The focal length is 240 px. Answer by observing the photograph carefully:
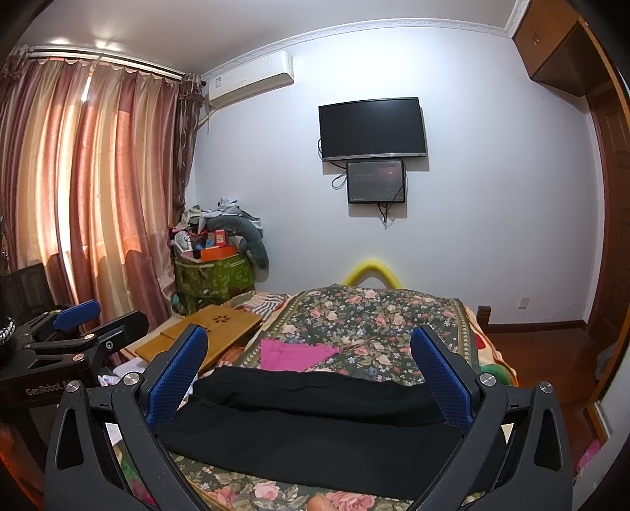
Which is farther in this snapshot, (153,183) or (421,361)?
(153,183)

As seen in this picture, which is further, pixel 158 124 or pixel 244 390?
pixel 158 124

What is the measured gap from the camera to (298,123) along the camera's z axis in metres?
1.694

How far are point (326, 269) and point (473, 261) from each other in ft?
3.698

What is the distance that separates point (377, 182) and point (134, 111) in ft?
6.752

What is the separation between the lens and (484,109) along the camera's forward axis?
114.4 centimetres

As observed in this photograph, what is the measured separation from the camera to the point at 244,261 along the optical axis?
1.968 m

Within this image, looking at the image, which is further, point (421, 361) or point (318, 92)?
point (318, 92)

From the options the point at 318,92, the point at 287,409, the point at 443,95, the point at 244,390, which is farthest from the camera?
the point at 318,92

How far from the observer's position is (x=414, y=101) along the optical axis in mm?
1272

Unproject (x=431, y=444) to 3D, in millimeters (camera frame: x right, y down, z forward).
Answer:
(219, 326, 298)

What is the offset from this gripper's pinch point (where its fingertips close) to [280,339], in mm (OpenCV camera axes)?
(-100, 240, 697)

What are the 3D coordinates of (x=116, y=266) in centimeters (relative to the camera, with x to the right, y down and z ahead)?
(-137.4, 4.1, 134.9)

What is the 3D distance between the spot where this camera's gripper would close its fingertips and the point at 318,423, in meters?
0.358

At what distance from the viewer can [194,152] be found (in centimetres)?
214.2

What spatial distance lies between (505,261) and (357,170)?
127.8 cm

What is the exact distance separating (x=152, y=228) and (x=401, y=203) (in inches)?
76.22

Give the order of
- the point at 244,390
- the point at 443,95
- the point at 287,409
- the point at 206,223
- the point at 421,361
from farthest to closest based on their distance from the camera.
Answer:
1. the point at 206,223
2. the point at 443,95
3. the point at 244,390
4. the point at 287,409
5. the point at 421,361

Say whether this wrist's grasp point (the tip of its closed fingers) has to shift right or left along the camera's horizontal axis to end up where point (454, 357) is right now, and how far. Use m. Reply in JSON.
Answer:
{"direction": "right", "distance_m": 0.062}

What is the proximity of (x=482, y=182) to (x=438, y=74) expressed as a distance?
0.874 m

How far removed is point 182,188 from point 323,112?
1445 millimetres

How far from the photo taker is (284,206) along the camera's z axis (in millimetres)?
1900

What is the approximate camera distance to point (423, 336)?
0.347ft

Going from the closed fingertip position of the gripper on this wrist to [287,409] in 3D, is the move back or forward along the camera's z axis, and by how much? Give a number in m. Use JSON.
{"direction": "forward", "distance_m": 0.283}

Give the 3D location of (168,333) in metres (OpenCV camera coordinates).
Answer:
(-0.599, 0.313, 0.889)

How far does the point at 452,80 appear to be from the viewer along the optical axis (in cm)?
117.3

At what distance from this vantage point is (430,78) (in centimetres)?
123.1
